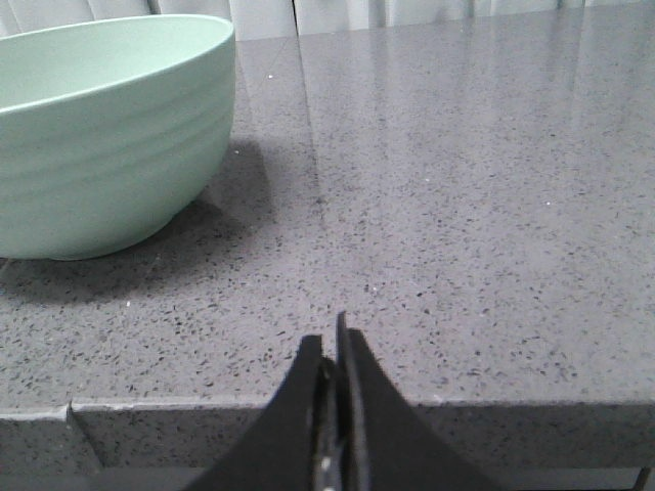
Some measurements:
<question>Of the two, pixel <316, 270> and the bowl at <113, 148>, which one is farther back?
[A] the bowl at <113, 148> [B] pixel <316, 270></question>
<answer>B</answer>
<question>Is pixel <611, 329> out past 10 cm from the camera?
[A] No [B] Yes</question>
<answer>B</answer>
<question>distance from pixel <611, 329> to the bowl at <113, 148>?
[A] 20.8 cm [B] 39.5 cm [C] 10.9 cm</question>
<answer>A</answer>
<question>Distance of pixel <117, 277> from the lens?
[A] 41.1 cm [B] 25.8 cm</question>
<answer>B</answer>
<question>What is the Euclidean distance between pixel <136, 90> and pixel <117, 277>?
[A] 10.3 cm [B] 7.1 cm</question>
<answer>A</answer>
<question>How much farther away does pixel <136, 90> sit than pixel <352, 396>?
[A] 11.3 cm [B] 5.3 cm [C] 7.8 cm</question>
<answer>A</answer>
